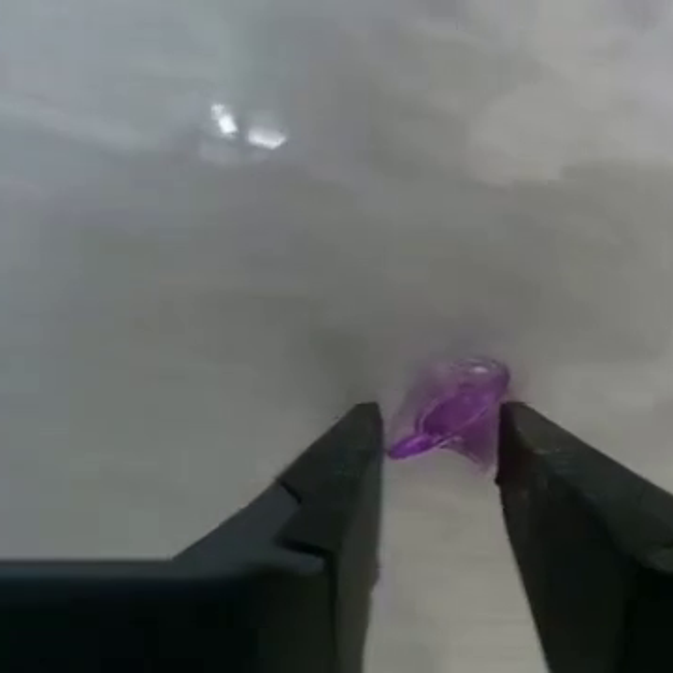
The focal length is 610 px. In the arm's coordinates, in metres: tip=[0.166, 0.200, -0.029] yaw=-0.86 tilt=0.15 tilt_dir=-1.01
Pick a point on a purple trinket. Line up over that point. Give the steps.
Purple trinket: pixel (451, 412)
Spot straight below the gripper: (453, 436)
Offset right in the picture ≈ -0.003 m
Offset up in the picture ≈ 0.009 m
Picture right, in the arm's axes = (cos(yaw), sin(yaw)) = (cos(-0.86), sin(-0.86)) = (0.652, -0.758)
Picture up, in the arm's axes = (-sin(yaw), cos(yaw)) = (0.758, 0.652)
Move = offset right × picture right + offset up × picture up = -0.003 × (0.652, -0.758) + 0.009 × (0.758, 0.652) = (0.005, 0.008) m
Target = tip + move = (0.166, 0.200) + (0.005, 0.008) = (0.171, 0.208) m
Distance to move = √(0.005² + 0.008²) = 0.009 m
Lined up before moving (within 0.02 m)? 0.009 < 0.02, so yes
